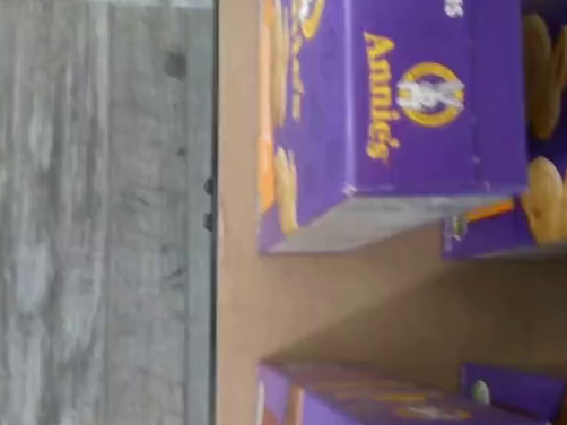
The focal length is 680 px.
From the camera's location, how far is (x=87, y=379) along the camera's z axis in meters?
0.401

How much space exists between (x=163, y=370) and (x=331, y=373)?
6.25 inches

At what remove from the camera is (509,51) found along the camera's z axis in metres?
0.171

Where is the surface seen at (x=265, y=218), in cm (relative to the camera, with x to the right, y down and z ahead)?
(-0.8, 0.3, 30.7)

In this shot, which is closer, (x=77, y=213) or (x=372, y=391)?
(x=372, y=391)

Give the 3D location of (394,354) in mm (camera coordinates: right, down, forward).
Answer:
(59, 75, 358)

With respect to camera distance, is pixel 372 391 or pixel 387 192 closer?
pixel 387 192

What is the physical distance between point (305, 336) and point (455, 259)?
9.2cm

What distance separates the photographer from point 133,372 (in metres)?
0.406

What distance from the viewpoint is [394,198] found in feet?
0.550

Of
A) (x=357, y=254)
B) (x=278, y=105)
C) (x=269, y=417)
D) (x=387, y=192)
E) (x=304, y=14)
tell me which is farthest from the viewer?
(x=357, y=254)

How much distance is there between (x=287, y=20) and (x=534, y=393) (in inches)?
7.13

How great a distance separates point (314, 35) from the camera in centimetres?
19.7

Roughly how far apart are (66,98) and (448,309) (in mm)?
260

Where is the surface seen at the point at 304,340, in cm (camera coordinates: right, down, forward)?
(1.1, 6.7, 35.4)

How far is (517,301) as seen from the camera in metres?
0.370

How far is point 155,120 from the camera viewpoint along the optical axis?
0.429m

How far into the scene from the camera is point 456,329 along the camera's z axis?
1.193 feet

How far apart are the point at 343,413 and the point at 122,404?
0.262 meters

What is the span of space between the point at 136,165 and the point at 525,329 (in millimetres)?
247

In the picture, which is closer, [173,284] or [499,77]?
[499,77]

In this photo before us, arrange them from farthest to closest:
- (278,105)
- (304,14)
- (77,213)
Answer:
(77,213)
(278,105)
(304,14)

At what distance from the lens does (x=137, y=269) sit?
1.361 feet
